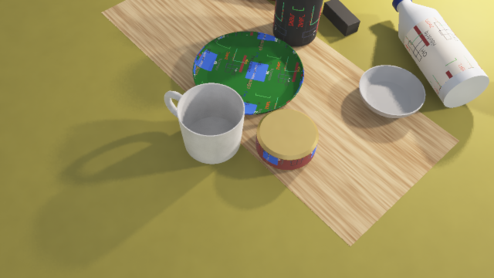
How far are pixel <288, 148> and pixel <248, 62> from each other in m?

0.196 m

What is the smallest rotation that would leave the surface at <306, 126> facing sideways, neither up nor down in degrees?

90 degrees

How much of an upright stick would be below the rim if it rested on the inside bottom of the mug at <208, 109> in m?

0.069 m

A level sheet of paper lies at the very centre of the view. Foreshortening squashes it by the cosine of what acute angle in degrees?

35 degrees

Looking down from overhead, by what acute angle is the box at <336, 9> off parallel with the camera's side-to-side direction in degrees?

60 degrees

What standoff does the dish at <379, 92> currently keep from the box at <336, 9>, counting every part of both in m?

0.095 m

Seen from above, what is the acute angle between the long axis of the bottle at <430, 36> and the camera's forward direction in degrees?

19 degrees

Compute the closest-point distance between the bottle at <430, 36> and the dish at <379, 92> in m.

0.014 m

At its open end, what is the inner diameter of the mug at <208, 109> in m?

0.085 m

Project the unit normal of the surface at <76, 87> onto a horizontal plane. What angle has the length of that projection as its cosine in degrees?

90 degrees

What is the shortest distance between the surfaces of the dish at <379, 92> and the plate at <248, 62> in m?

0.083 m

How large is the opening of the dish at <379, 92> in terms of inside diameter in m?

0.095 m

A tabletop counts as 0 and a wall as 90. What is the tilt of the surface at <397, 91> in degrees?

0 degrees

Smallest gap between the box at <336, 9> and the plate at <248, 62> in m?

0.104 m

